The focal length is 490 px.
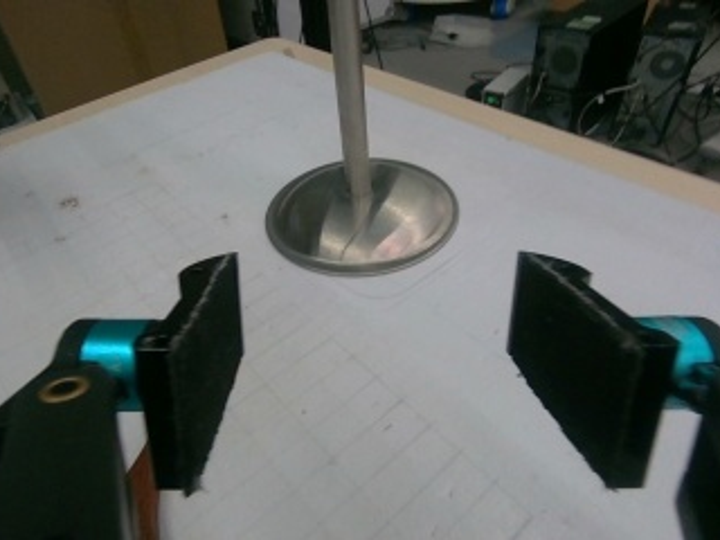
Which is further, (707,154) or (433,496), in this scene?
(707,154)

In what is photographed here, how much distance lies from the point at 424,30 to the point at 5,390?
2844mm

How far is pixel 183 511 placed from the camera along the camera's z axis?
0.221 m

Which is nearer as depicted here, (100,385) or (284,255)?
(100,385)

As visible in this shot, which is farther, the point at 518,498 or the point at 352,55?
the point at 352,55

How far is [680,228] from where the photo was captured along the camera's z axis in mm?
345

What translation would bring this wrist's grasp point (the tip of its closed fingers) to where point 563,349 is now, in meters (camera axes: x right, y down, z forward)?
(0.033, 0.007, -0.028)

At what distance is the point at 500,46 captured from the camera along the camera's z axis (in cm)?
241.7

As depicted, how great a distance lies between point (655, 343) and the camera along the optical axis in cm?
6.8

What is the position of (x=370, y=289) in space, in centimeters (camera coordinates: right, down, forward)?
(0.6, 1.2, 32.0)

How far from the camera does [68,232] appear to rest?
1.275 ft

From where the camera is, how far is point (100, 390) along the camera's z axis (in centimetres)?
6.1

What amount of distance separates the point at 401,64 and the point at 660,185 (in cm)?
218.7

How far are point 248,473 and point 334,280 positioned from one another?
0.449 feet

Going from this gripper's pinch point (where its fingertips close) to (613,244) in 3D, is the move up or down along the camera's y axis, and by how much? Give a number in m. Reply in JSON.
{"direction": "up", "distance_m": 0.024}

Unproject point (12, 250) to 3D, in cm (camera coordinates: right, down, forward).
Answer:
(-28.2, -1.6, 37.5)

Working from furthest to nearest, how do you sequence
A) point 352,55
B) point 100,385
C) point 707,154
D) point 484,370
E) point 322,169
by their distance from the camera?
point 707,154
point 322,169
point 352,55
point 484,370
point 100,385

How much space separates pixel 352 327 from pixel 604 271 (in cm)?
16.4

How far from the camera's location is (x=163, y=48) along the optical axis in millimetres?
1777

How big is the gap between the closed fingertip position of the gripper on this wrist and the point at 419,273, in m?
0.219

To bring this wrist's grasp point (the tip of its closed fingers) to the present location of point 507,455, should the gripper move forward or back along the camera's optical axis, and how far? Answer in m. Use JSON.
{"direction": "forward", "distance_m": 0.121}

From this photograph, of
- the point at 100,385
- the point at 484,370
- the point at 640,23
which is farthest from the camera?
the point at 640,23

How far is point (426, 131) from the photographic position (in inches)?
18.55

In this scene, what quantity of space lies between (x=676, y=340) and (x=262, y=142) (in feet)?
1.489

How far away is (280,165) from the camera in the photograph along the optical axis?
1.456 ft

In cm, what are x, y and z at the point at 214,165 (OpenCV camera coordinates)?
(-13.7, -9.9, 45.2)

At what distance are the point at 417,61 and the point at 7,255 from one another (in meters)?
2.293
